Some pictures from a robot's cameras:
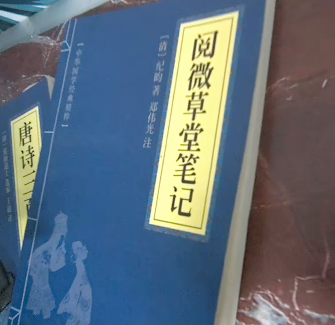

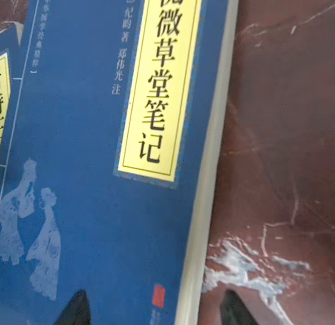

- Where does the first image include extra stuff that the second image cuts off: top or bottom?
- Top
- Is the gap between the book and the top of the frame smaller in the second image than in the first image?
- Yes
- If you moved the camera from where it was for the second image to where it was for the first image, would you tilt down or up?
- Up
